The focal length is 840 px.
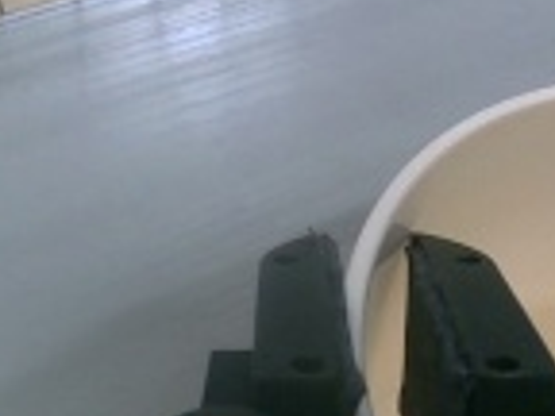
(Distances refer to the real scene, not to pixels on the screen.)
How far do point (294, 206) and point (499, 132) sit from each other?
3.12 inches

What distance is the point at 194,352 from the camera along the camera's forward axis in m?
0.186

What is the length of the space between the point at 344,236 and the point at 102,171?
0.218ft

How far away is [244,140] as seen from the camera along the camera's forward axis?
230mm

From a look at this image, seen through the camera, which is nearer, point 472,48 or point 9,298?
point 9,298

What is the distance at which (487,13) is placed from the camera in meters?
0.269

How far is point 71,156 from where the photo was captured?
0.739 ft

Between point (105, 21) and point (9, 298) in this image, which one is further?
point (105, 21)

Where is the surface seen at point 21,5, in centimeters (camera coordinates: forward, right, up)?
(28.8, -8.6, 6.8)

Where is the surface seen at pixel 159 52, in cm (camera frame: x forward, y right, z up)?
(25.5, -3.5, 4.7)

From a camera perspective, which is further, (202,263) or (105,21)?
(105,21)

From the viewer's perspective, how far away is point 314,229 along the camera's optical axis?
0.688ft

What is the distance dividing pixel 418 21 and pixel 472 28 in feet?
0.056

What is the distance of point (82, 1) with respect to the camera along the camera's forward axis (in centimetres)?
27.1

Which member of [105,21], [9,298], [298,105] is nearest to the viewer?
[9,298]

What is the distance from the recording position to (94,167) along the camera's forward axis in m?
0.223

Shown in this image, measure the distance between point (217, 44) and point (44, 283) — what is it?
0.097 m

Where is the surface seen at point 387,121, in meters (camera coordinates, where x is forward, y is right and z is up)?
(0.236, 0.031, 0.024)

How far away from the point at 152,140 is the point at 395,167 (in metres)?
0.066

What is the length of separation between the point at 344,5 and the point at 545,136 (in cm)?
13.2

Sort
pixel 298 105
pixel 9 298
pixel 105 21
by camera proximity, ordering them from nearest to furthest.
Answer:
1. pixel 9 298
2. pixel 298 105
3. pixel 105 21

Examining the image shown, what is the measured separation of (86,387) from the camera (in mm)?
180

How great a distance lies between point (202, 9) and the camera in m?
0.269
